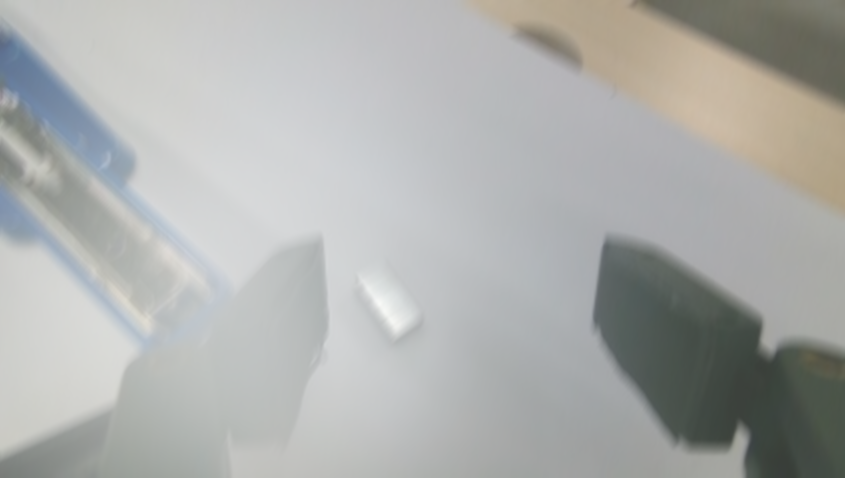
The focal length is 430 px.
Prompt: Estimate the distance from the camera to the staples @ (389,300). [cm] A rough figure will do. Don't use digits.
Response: Fifteen centimetres

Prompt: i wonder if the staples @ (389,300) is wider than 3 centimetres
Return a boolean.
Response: False

